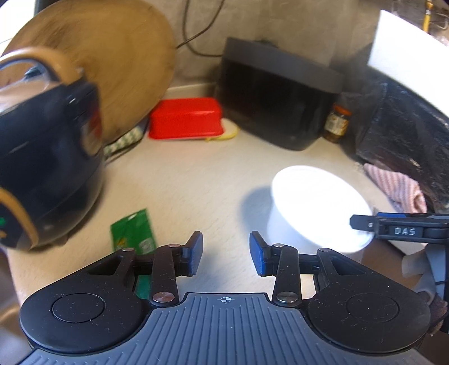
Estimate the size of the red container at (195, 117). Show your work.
Actual span ≈ 15.3 cm
Edge pixels: (150, 120), (221, 116)
Span in pixels = √((221 - 150)² + (120 - 116)²) = 71 px
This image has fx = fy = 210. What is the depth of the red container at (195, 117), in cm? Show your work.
Depth = focal length × actual span / span in pixels = 210 × 15.3 / 71 = 45.3 cm
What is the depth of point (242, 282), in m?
0.221
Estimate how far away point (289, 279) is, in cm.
7.0
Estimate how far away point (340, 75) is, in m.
0.420
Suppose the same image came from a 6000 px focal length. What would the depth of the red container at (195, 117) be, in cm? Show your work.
Depth = focal length × actual span / span in pixels = 6000 × 15.3 / 71 = 1293.0 cm
